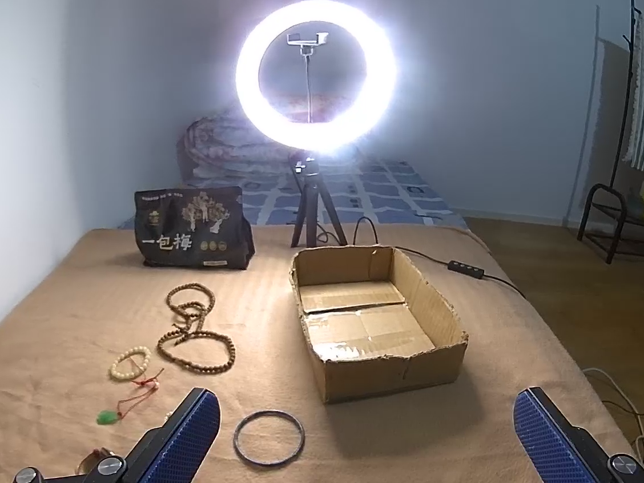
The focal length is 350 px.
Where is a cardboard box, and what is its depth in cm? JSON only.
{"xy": [381, 332], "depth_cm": 47.0}
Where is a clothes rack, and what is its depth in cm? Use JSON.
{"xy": [629, 242], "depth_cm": 185.4}
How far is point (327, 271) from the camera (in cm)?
56.2
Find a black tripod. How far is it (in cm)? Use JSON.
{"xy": [312, 188], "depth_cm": 59.3}
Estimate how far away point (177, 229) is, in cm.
57.9
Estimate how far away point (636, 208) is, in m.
1.575
